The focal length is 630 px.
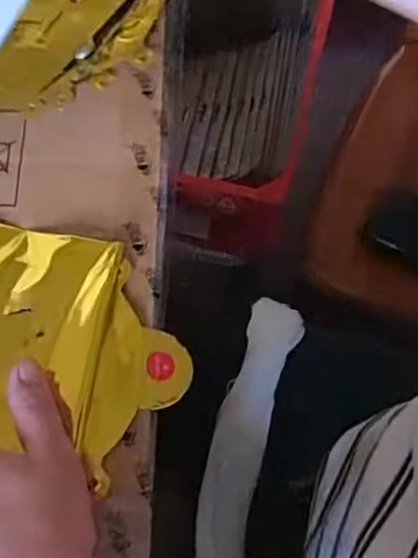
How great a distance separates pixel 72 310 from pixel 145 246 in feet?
0.177

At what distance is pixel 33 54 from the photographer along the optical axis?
15.38 inches

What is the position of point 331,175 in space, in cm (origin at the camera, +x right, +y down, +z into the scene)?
(13.5, -11.4, 73.0)

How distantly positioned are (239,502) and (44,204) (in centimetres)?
31.8

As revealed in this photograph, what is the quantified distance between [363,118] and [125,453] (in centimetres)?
51.2

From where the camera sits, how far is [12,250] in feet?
1.104

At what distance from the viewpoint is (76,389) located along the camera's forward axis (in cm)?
31.2

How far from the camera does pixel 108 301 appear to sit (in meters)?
0.329

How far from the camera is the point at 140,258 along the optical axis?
0.342 m

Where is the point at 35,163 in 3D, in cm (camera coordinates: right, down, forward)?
(-10.0, -6.6, 36.3)

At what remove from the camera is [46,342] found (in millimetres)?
320

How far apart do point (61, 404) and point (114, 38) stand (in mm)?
227

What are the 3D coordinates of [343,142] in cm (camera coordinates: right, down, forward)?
(14.5, -14.7, 71.2)

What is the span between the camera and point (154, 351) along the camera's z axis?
1.057 ft

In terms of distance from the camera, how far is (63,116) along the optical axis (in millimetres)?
378

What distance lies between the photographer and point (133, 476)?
298 millimetres

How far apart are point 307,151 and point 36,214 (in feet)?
1.432
